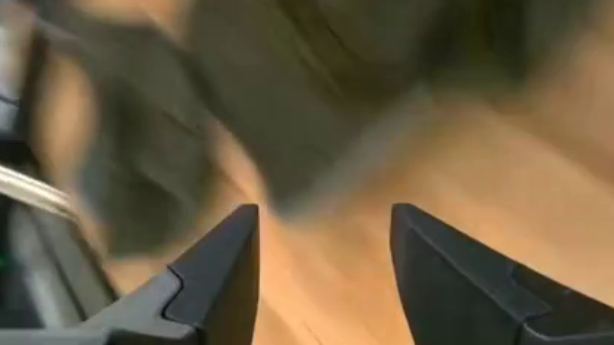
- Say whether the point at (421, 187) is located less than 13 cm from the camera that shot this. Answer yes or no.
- No.
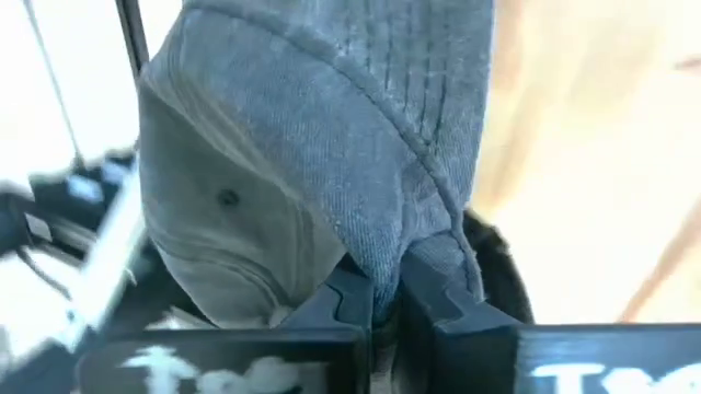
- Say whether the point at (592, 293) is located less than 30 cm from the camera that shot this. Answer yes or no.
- Yes.
